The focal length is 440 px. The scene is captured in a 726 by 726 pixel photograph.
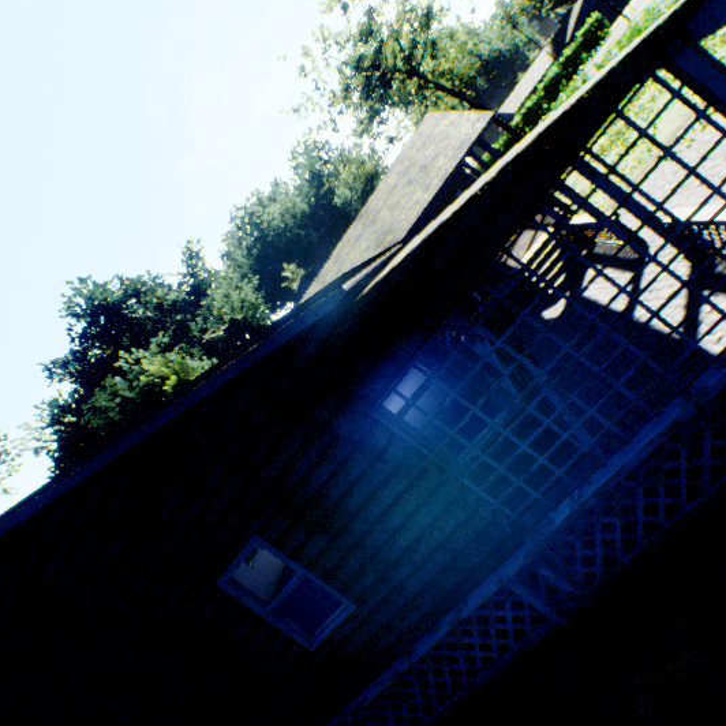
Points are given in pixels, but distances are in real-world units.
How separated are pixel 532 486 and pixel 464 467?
855 mm

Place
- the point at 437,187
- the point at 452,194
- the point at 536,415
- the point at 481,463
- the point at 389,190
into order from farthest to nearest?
the point at 452,194
the point at 389,190
the point at 437,187
the point at 481,463
the point at 536,415

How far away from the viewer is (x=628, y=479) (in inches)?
231

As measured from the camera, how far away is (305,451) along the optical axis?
5.12m

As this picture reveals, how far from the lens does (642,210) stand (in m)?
7.42

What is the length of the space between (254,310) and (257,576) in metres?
33.6

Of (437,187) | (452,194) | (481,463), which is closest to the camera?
(481,463)

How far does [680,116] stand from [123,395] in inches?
1680

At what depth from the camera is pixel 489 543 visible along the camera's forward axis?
515cm

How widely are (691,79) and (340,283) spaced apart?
11.2 ft

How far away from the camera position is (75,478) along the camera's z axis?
504cm

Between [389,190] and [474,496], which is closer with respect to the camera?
[474,496]

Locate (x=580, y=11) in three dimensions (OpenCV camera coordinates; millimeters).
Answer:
(30593, -49487, 59721)

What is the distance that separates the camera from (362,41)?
34.2 m

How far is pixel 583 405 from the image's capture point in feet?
15.0

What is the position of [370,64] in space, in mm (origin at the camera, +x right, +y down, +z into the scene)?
(623, -25507, 36282)

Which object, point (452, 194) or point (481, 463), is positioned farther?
point (452, 194)

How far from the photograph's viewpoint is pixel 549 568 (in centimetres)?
518

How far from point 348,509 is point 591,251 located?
1063 centimetres

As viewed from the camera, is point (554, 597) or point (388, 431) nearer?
point (388, 431)

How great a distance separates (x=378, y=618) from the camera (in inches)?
224

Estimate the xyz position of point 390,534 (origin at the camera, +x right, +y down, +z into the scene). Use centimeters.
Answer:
(33, 203, 530)

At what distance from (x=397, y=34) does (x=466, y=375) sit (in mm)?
40202
